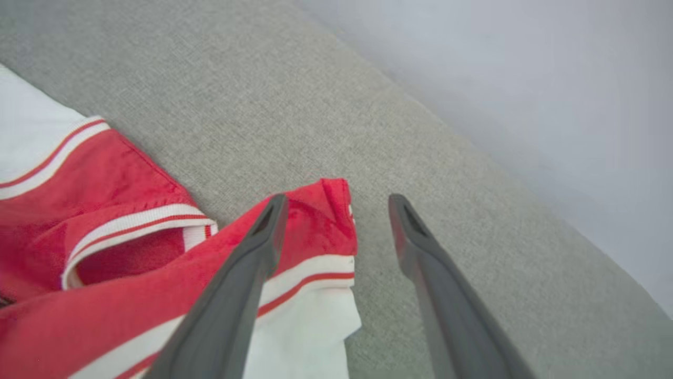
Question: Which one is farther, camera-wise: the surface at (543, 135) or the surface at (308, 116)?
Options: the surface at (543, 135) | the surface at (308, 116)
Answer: the surface at (543, 135)

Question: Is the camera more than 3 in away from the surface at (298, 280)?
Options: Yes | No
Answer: Yes

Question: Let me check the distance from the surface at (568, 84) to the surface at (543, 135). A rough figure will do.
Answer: 3 in

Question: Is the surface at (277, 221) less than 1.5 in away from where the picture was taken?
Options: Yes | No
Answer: No

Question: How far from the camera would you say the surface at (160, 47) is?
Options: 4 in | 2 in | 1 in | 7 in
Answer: 7 in

